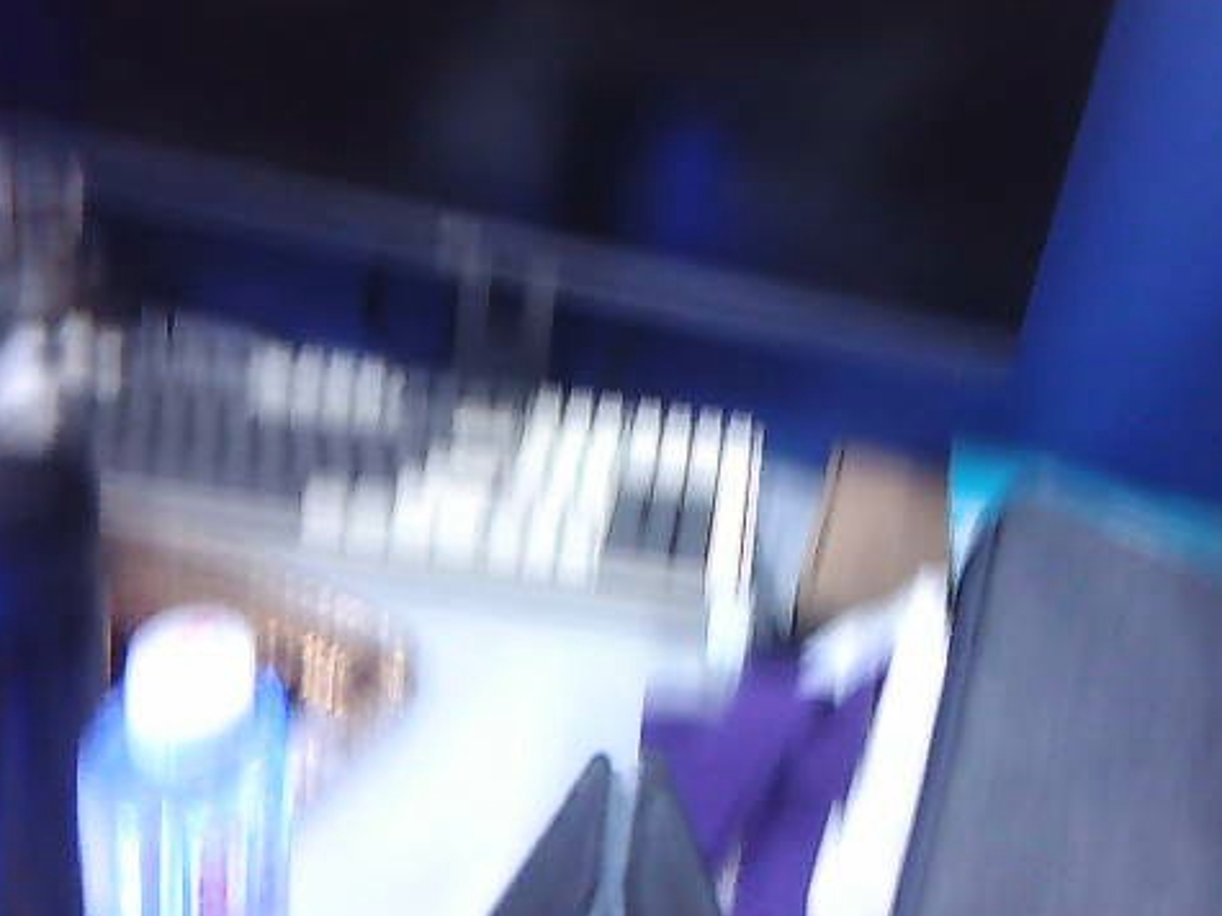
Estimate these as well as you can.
Whats the length of the white-and-grey keyboard at <348, 454>
Use meters. Answer in a sentence.
The estimate for the length of the white-and-grey keyboard at <348, 454> is 0.380 m.

Which one is closer up, the white-and-grey keyboard at <348, 454> or the white cap at <189, 672>? Answer in a sentence.
Of the white-and-grey keyboard at <348, 454> and the white cap at <189, 672>, the camera is closer to the white cap.

